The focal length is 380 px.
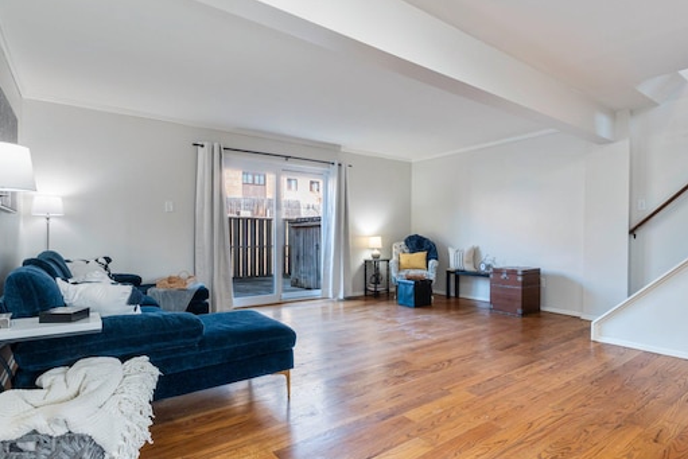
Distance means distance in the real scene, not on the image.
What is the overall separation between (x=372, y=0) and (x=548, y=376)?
9.51 feet

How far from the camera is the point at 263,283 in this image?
6375 mm

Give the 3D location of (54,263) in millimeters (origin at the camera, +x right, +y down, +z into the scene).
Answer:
(-2361, 278, 3352)

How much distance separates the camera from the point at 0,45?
3.06 m

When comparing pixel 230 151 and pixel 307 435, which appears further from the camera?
pixel 230 151

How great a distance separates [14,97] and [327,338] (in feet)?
11.9

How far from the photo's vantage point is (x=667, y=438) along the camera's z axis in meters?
1.89

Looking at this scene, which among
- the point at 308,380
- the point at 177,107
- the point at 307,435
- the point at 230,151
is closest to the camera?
the point at 307,435

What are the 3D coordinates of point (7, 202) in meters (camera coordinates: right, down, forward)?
(-2.55, -0.21, 3.15)

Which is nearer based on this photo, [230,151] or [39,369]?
[39,369]

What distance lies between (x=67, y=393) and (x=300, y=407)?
1282mm

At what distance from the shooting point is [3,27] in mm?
2879

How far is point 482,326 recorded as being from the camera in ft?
14.1

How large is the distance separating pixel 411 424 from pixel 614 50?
3157 mm

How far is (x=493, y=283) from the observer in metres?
5.15

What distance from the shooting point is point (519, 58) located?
3.07m

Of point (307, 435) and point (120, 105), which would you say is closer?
point (307, 435)

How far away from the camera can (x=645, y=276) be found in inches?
163

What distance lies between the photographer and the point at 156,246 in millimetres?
4926

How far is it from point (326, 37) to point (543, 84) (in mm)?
2272

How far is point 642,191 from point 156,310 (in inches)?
207

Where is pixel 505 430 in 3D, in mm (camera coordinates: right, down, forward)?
(912, 1126, 2053)

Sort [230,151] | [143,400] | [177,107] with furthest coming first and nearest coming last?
[230,151] → [177,107] → [143,400]
